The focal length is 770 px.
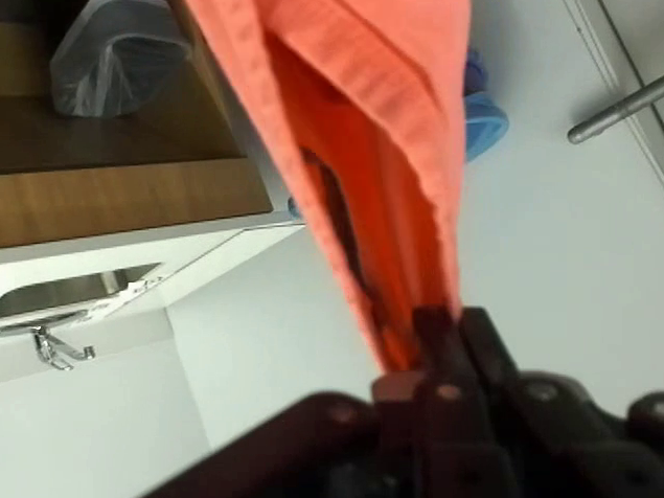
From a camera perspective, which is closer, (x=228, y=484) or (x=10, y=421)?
(x=228, y=484)

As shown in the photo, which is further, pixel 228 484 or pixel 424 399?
pixel 424 399

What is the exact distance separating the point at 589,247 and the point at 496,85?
0.469 m

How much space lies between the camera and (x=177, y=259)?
1.842m

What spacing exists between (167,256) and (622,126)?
1085 mm

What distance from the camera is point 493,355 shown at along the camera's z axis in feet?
0.470

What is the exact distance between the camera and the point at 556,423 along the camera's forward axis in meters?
0.119

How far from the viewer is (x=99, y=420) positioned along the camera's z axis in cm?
206.7

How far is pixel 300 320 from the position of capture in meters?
2.039

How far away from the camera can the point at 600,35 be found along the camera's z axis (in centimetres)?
180.4

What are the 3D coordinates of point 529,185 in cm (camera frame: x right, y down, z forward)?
(48.5, -15.6, 191.3)

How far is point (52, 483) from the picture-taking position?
1928 millimetres

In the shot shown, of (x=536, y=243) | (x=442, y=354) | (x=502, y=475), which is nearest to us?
(x=502, y=475)

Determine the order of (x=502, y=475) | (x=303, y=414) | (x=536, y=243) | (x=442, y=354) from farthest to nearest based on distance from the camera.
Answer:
(x=536, y=243) → (x=442, y=354) → (x=303, y=414) → (x=502, y=475)

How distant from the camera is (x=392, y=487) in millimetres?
123

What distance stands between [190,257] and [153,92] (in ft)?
1.718

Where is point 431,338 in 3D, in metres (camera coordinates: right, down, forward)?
(0.019, 0.018, 0.151)

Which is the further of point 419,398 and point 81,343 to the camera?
point 81,343

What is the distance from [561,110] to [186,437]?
1.361m

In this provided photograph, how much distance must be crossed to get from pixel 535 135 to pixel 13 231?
1.222 metres

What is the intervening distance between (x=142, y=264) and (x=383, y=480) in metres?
1.689

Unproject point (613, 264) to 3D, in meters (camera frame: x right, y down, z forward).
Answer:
(0.648, 0.036, 1.800)

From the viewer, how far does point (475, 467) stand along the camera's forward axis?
9.9 cm
